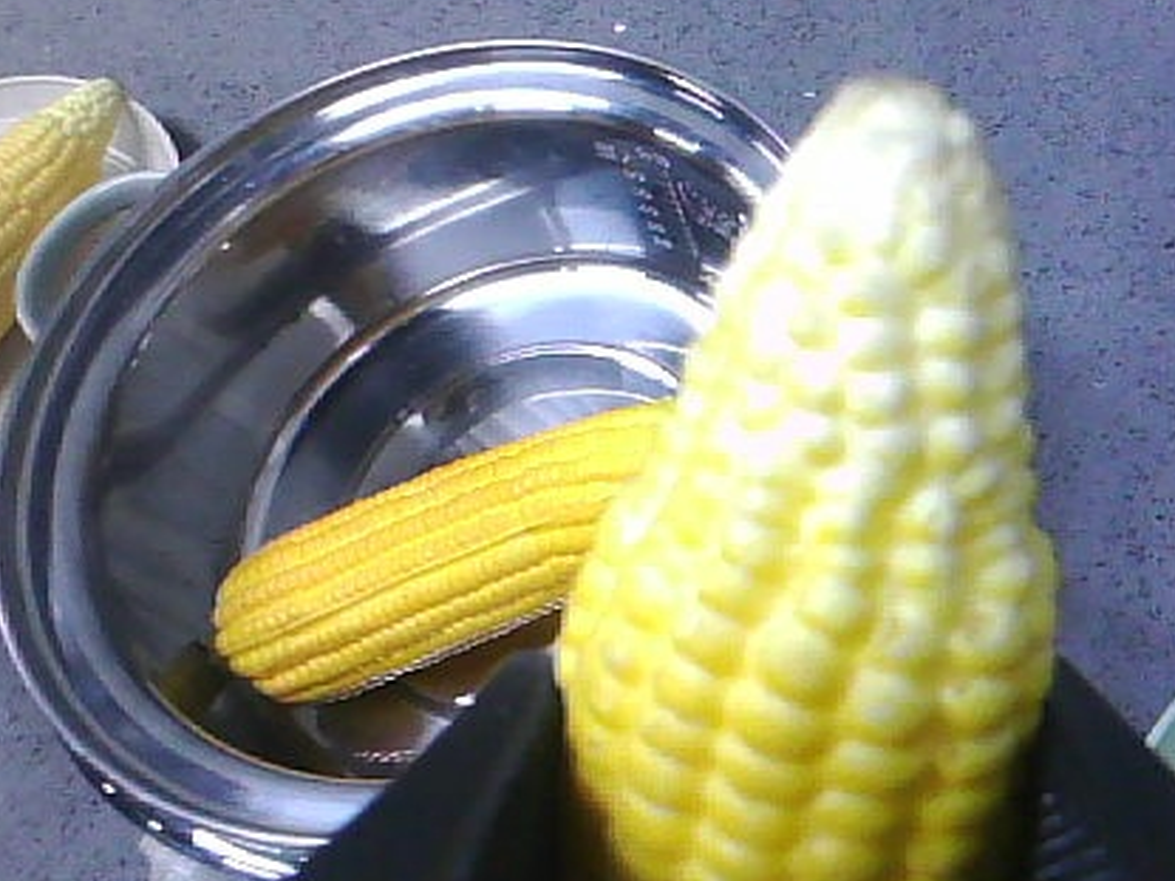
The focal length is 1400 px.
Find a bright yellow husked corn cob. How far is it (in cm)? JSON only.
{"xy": [808, 624], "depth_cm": 9.3}
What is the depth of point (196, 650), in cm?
38.8
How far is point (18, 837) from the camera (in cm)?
46.4
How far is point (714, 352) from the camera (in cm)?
9.9
